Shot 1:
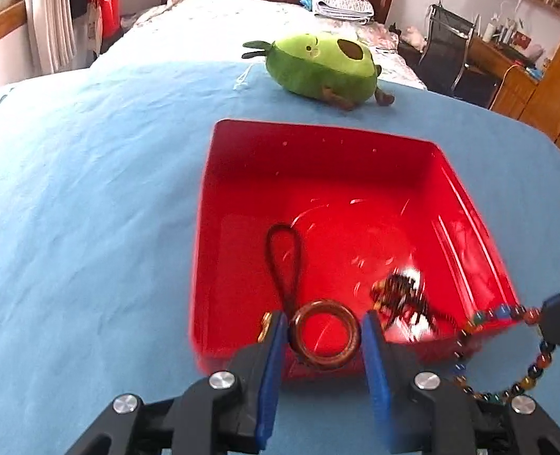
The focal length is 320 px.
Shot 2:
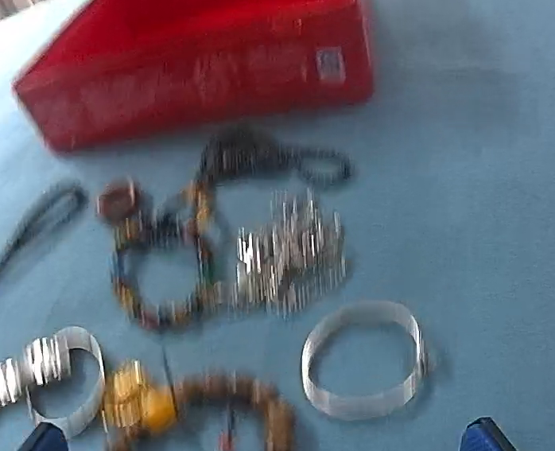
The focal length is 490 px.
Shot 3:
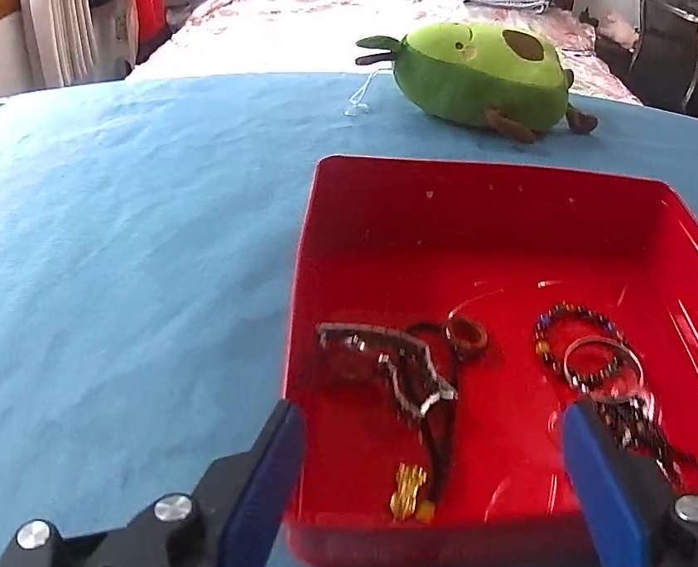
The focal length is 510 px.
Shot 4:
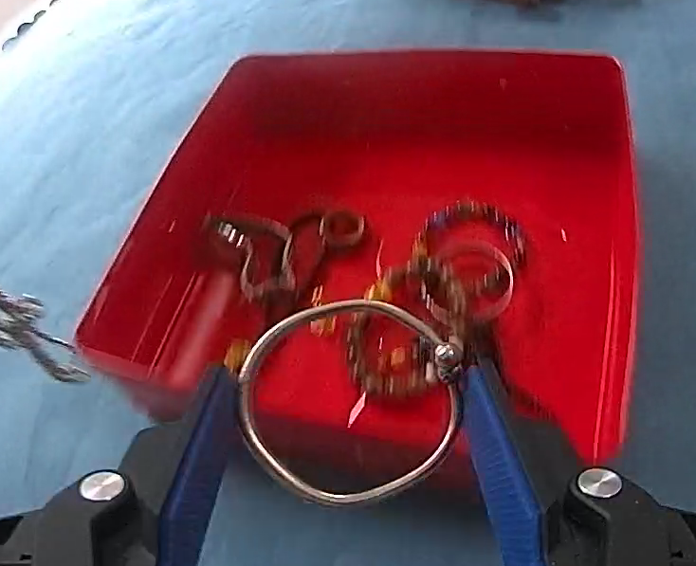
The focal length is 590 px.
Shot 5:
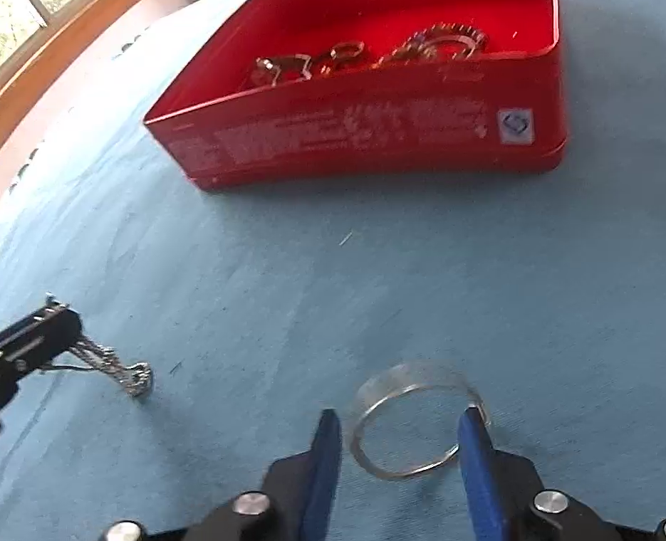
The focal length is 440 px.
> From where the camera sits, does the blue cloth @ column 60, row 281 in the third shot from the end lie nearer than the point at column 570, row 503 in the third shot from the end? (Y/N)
N
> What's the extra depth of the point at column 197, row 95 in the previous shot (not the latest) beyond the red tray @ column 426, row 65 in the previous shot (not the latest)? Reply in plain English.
The point at column 197, row 95 in the previous shot (not the latest) is 13.9 cm farther back.
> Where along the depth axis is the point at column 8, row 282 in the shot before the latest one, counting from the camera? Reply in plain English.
Maybe 39.3 cm.
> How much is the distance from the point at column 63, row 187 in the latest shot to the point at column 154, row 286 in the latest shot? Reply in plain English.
roughly 30.1 cm
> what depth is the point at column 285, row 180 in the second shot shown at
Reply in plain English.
Looks like 25.7 cm.
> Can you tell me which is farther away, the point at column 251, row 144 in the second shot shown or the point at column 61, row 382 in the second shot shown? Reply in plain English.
It would be the point at column 251, row 144 in the second shot shown.
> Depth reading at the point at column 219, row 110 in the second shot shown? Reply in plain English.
Estimated at 30.4 cm.
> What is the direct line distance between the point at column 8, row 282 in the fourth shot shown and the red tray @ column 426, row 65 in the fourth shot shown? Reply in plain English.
My estimate is 34.1 cm.
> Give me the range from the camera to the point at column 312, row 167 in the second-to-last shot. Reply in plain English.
Estimated at 38.4 cm.
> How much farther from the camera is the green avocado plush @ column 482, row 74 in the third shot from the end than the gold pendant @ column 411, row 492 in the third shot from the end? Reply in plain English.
Something like 21.4 cm.
